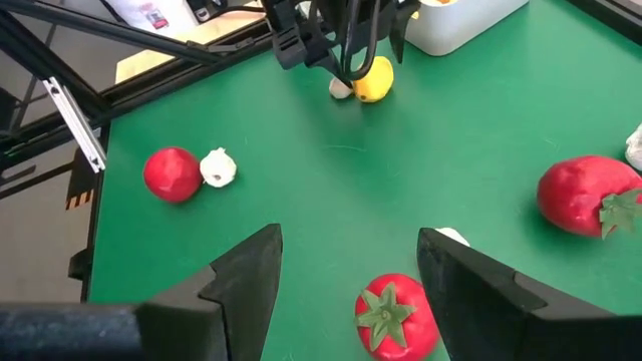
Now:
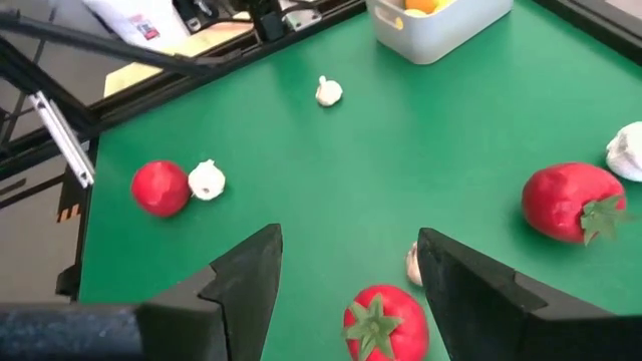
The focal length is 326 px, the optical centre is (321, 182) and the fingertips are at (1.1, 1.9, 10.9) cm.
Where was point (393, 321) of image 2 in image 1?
[406, 309]
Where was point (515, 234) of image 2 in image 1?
[528, 227]
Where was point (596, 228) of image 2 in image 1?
[614, 221]
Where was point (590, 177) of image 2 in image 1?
[609, 171]
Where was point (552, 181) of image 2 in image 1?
[569, 173]
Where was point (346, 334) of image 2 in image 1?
[358, 321]
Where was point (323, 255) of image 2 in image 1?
[333, 245]
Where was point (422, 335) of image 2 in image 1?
[434, 324]
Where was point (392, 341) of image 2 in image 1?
[404, 329]
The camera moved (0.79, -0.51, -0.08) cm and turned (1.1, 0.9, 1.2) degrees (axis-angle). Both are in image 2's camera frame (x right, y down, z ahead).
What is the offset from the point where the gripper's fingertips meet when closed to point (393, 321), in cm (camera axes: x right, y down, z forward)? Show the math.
In image 1: (406, 309)
Lens distortion: small
Corrected for the turn = (406, 309) rotated by (-1.1, -0.9, -1.2) degrees = (404, 314)
Disparity in x = 404 − 393 = 11 px
Pixels from centre = 404 − 321 = 83 px
Depth = (focal length × move right − pixels from centre × move ahead) ÷ disparity = (326 × 0.79 − 83 × (-0.08)) ÷ 11 = (257.54 − (-6.64)) ÷ 11 = 264.18 ÷ 11 = 24.0 cm
Right of the camera = (x − centre x) × depth ÷ focal length = (393 − 321) × 24.0 ÷ 326 = 5.3 cm
Down from the camera = (y − centre y) × depth ÷ focal length = (321 − 182) × 24.0 ÷ 326 = 10.2 cm
From the fingertips = (right, down, depth) − fingertips = (5.3, 10.2, 24.0) − (1.1, 1.9, 10.9) = (4.2, 8.3, 13.1) cm
If I closed now, would that point be between the fingertips? no
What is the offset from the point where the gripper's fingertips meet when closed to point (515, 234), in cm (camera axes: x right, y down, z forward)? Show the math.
In image 1: (528, 227)
Lens distortion: small
Corrected for the turn = (528, 227) rotated by (-1.1, -0.9, -1.2) degrees = (522, 229)
Disparity in x = 522 − 515 = 7 px, too small to triangulate
Depth by eye ≈ 30.7 cm
Right of the camera = (x − centre x) × depth ÷ focal length = (515 − 321) × 30.7 ÷ 326 = 18.3 cm
Down from the camera = (y − centre y) × depth ÷ focal length = (234 − 182) × 30.7 ÷ 326 = 4.9 cm
From the fingertips = (right, down, depth) − fingertips = (18.3, 4.9, 30.7) − (1.1, 1.9, 10.9) = (17.2, 3.0, 19.8) cm
If I closed now, would that point be between the fingertips? no
